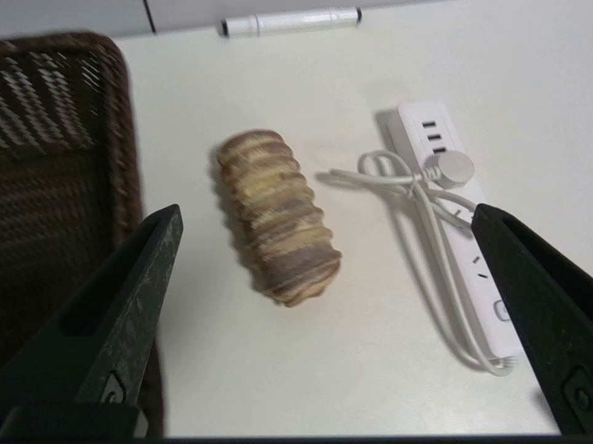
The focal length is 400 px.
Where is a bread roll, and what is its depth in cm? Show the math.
Position in the image: (277, 216)
Opposite edges: (238, 134), (310, 298)
Span in the image = √((310 − 238)² + (298 − 134)²) = 179 px
Real span ≈ 14.7 cm
Distance = focal length × real span ÷ span in the image = 400 × 14.7 ÷ 179 = 32.8 cm
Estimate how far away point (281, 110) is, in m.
0.396
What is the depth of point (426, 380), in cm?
32.7
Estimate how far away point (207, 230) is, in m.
0.349
